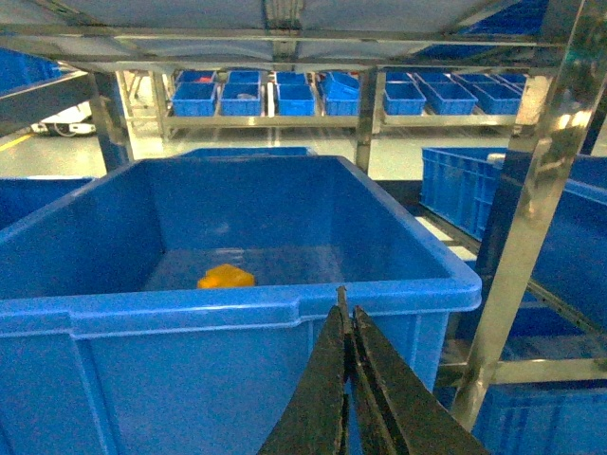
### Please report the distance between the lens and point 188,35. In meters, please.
0.479 m

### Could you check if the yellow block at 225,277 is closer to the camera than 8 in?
nope

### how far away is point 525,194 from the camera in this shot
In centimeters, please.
33.0 cm

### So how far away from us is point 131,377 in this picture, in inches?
9.0 in

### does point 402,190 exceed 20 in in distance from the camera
yep

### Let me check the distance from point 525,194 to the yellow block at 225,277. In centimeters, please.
37.2 cm

